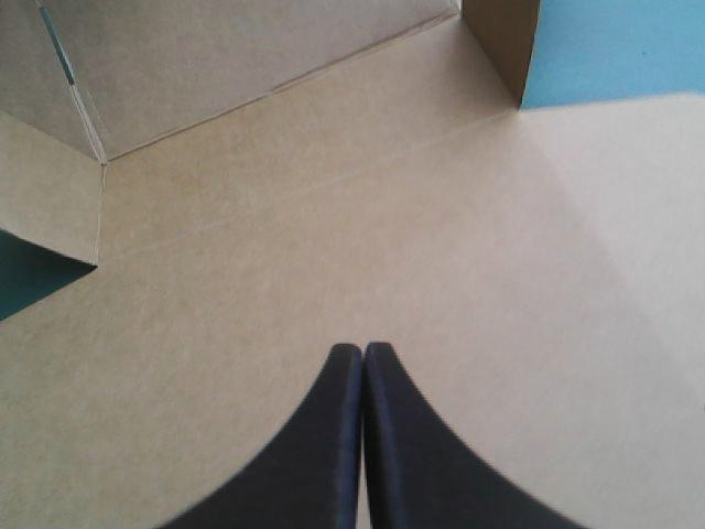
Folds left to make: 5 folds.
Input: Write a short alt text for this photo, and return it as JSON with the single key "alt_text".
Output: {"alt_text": "Dark gripper tips in front of a flat tan cardboard-like panel with upright walls and blue-green patches at the edges"}
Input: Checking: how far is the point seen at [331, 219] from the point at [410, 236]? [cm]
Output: Approx. 5.2 centimeters
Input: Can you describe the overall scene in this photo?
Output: A broad, plain tan surface that looks like cardboard fills most of the view, with upright panels along the top and left. A bright blue area sits at the top right and a dark teal patch at the left edge. Dark, pointed gripper tips come in from the bottom.
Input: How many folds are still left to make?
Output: 5 folds
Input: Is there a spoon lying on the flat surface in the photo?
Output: No, there is no spoon on the surface.
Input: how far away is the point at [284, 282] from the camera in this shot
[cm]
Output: Approx. 31.5 centimeters
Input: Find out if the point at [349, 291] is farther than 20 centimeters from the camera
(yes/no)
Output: Yes
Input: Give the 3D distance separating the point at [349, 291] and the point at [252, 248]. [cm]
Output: Approx. 7.1 centimeters
